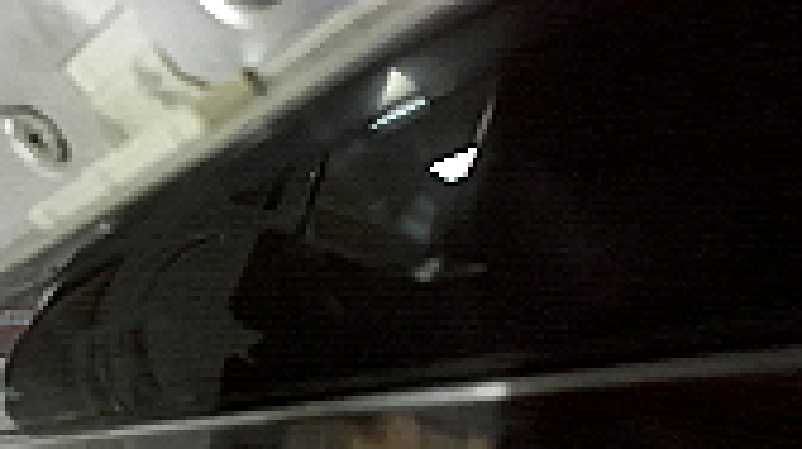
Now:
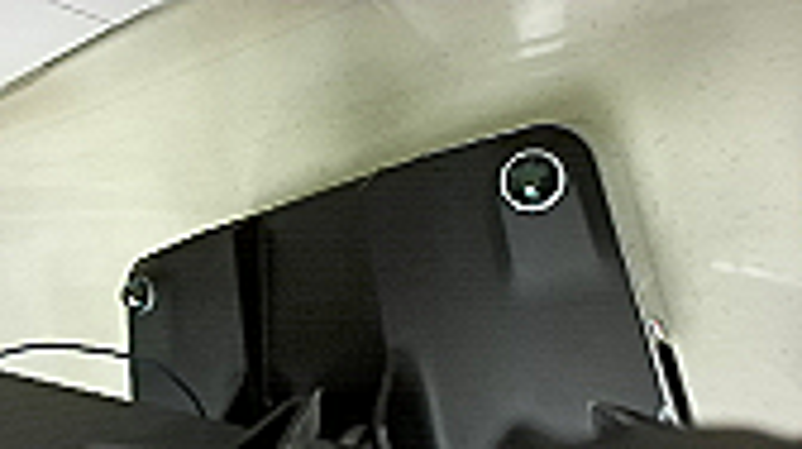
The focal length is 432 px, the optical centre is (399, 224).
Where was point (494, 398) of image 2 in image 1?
out of view
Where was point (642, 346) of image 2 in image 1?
out of view
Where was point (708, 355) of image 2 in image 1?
out of view
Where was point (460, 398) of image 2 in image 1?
out of view
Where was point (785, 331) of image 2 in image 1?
out of view
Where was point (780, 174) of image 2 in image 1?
out of view
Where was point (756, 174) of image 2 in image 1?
out of view
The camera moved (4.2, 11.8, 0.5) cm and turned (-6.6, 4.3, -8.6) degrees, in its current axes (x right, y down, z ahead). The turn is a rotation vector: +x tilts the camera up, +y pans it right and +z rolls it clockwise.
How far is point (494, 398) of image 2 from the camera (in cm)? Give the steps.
In image 1: out of view, so can't triangulate
Depth by eye ~ 37.2 cm
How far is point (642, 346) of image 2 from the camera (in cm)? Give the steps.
In image 1: out of view, so can't triangulate
Depth by eye ~ 33.0 cm
